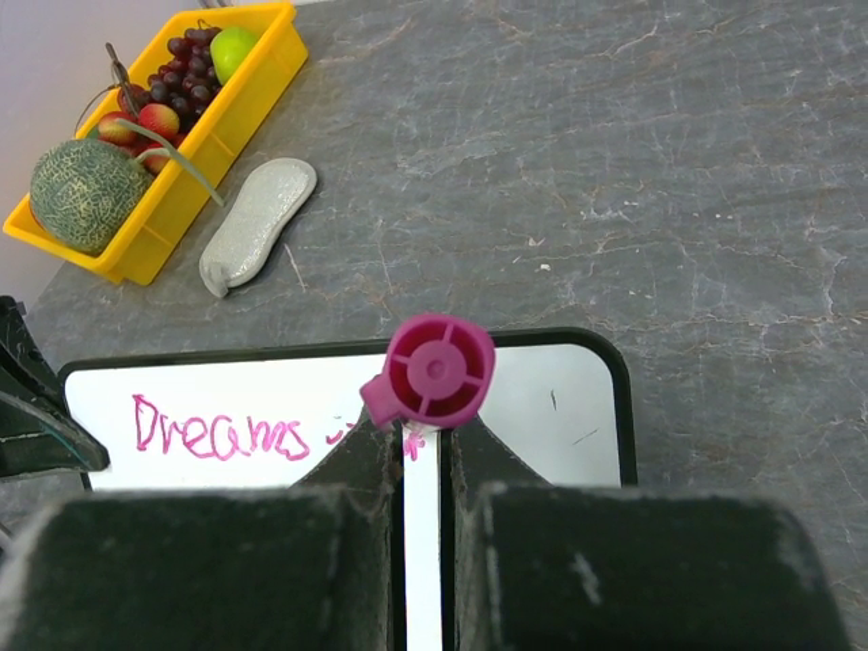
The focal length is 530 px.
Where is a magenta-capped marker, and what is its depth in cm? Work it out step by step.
Location: (436, 379)
Edge pixels: (383, 370), (493, 372)
Apparent size = sqrt((493 - 383)^2 + (372 - 370)^2) = 110 px
Physical size: about 1.7 cm
Distance = focal length * physical size / apparent size = 530 * 1.7 / 110 = 8.2 cm
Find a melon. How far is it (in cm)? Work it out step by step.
Location: (88, 183)
Edge pixels: (51, 233), (114, 145)
Apparent size = sqrt((114 - 51)^2 + (233 - 145)^2) = 108 px
Physical size: about 10.7 cm
Distance = focal length * physical size / apparent size = 530 * 10.7 / 108 = 52.5 cm
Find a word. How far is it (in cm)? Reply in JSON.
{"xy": [214, 440], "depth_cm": 25.7}
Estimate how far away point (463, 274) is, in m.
0.409
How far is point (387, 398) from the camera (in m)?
0.084
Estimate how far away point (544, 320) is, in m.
0.364
